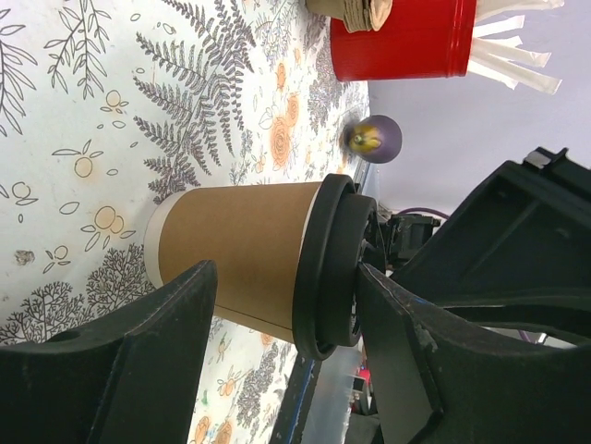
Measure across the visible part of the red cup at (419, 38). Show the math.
True span ~ 15.2 cm
Edge pixels: (330, 42), (471, 36)
Span in the image = sqrt((471 - 330)**2 + (42 - 36)**2) = 141 px
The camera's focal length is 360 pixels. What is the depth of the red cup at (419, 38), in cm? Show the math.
Depth = focal length * true span / span in the image = 360 * 15.2 / 141 = 38.8 cm
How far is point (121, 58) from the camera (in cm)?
15.9
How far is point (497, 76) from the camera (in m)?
0.44
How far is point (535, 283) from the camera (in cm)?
15.7
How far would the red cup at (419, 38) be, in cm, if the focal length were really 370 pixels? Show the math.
Depth = focal length * true span / span in the image = 370 * 15.2 / 141 = 39.9 cm
